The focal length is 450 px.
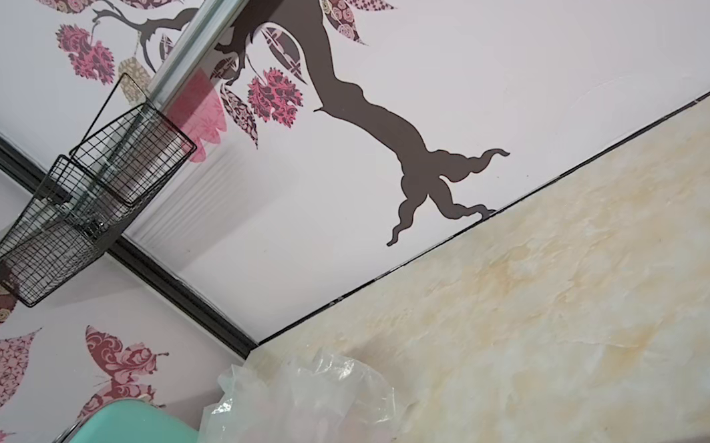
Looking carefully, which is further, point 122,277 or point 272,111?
point 122,277

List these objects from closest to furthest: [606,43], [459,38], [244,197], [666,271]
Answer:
1. [666,271]
2. [606,43]
3. [459,38]
4. [244,197]

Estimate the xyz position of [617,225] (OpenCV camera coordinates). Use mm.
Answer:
(256, 3, 403)

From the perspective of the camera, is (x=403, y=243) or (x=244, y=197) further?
(x=244, y=197)

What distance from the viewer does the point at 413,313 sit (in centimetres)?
58.5

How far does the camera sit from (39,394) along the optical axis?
793 mm

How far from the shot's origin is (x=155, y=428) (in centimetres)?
66.0

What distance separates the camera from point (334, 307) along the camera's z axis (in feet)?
2.649

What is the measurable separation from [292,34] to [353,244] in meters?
0.320

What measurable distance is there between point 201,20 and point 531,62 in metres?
0.404

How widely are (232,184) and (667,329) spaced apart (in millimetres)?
669

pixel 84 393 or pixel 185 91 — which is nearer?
pixel 185 91

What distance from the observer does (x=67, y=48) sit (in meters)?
0.732

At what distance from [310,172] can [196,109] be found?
19.0cm

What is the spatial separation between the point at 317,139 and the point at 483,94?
0.256 m

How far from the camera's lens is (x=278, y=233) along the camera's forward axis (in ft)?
2.697

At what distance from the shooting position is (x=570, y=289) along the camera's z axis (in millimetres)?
394

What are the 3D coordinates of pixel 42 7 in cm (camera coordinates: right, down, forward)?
(-42.2, -27.4, 70.8)

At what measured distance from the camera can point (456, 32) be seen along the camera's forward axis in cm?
54.0

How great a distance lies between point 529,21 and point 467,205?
0.251 metres

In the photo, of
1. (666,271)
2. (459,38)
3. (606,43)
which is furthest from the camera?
(459,38)

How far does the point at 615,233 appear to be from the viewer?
1.304ft

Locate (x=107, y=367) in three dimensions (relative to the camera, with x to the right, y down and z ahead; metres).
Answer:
(-0.428, 0.245, 0.866)
